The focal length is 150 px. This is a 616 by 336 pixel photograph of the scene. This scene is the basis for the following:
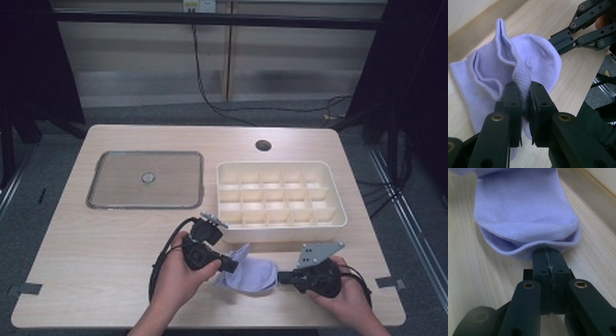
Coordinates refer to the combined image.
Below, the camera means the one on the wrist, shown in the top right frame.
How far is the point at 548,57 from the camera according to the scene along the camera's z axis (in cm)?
17.8

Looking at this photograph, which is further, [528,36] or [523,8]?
[523,8]

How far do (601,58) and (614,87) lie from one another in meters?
1.293

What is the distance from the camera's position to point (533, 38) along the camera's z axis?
17.9 centimetres

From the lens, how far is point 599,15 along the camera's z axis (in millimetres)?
196

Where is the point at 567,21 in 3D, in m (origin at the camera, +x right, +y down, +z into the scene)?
(0.059, -0.105, 0.265)

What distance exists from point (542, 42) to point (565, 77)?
72mm

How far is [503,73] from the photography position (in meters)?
0.111

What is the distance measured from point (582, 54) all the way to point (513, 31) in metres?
0.126

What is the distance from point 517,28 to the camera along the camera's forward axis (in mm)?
202

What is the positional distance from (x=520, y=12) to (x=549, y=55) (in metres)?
0.084

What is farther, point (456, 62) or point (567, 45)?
point (567, 45)

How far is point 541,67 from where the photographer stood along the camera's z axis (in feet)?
0.593

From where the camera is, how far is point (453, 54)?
0.147m

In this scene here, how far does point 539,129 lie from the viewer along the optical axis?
77 mm

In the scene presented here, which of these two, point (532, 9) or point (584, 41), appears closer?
point (584, 41)

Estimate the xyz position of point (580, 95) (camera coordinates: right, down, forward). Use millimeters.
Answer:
(69, 17, 234)
